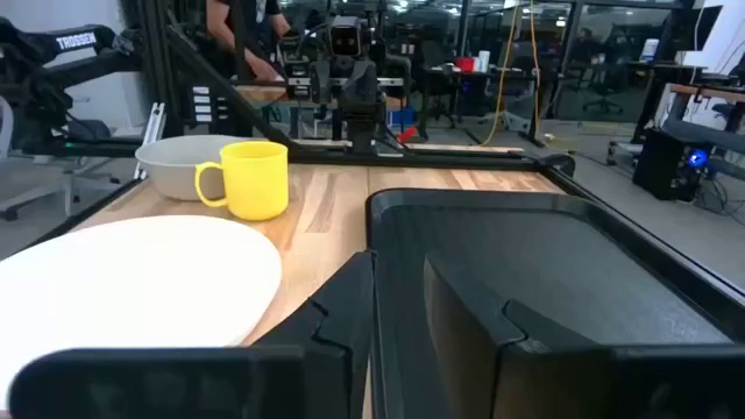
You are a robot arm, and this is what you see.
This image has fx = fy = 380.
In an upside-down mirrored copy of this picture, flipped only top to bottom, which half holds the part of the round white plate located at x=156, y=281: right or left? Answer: left
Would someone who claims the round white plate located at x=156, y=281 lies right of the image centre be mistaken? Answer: yes
